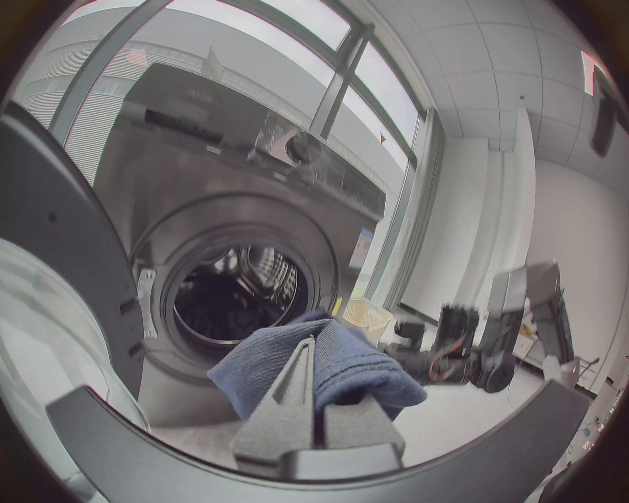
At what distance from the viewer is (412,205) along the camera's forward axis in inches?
70.51

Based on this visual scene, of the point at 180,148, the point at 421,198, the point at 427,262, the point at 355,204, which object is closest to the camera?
the point at 180,148

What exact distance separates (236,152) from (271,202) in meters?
0.096

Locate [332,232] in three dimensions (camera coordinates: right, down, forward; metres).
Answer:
(0.040, -0.039, 0.365)

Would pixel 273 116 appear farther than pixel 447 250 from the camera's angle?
No

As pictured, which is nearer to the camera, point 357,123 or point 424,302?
point 357,123

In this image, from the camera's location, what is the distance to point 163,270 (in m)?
0.204

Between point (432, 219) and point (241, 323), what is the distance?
105.32 inches

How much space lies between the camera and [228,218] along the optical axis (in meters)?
0.244

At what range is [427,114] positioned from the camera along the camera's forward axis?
1690 millimetres

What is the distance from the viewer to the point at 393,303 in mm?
2092

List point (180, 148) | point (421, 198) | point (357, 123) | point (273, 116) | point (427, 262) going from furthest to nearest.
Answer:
point (427, 262) → point (421, 198) → point (357, 123) → point (273, 116) → point (180, 148)

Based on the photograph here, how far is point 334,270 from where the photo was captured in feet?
1.344

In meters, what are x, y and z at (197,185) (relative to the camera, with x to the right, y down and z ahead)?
(-0.160, -0.090, 0.199)

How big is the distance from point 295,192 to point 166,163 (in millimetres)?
202

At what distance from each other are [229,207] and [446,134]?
3.361 metres

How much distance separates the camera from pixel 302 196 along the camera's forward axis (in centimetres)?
29.5

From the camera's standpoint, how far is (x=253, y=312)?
1.549 feet

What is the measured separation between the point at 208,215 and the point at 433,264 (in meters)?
2.625

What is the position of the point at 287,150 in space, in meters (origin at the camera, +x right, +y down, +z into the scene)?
(-0.042, -0.161, 0.248)

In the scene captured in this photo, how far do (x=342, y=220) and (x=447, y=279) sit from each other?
7.828ft

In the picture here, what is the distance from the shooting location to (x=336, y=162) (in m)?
0.318

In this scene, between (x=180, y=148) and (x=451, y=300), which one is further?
(x=451, y=300)
